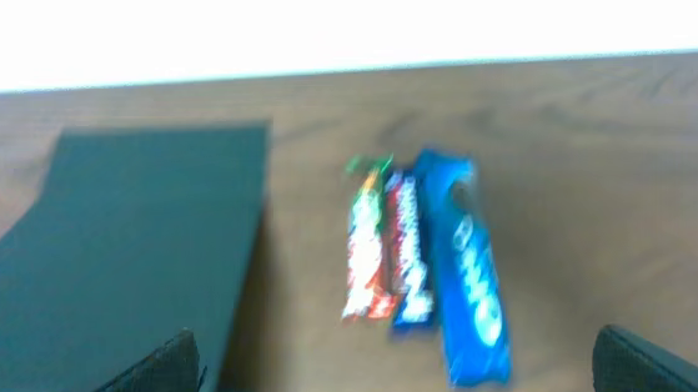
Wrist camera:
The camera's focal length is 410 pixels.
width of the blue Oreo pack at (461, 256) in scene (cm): 4.6
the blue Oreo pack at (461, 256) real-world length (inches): 6.8
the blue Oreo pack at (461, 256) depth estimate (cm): 29.8
